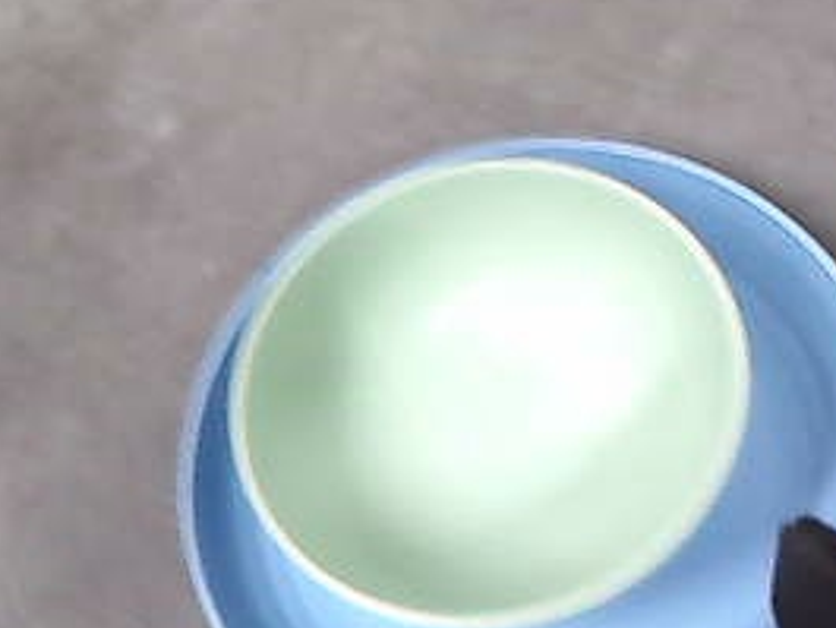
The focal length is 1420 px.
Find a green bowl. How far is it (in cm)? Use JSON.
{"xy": [490, 386], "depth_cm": 43.4}
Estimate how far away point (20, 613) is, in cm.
45.1
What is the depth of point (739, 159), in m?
0.45
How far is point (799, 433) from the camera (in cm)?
40.0
